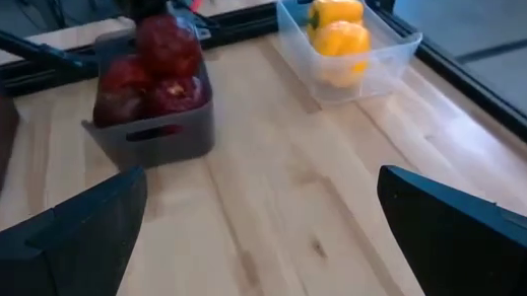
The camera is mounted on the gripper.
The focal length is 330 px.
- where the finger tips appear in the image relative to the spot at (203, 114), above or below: Below
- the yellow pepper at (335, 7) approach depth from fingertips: 16 in
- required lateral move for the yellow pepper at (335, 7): Right
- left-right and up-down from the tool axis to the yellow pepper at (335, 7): 5 in right; 2 in up
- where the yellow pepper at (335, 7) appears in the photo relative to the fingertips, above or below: Above
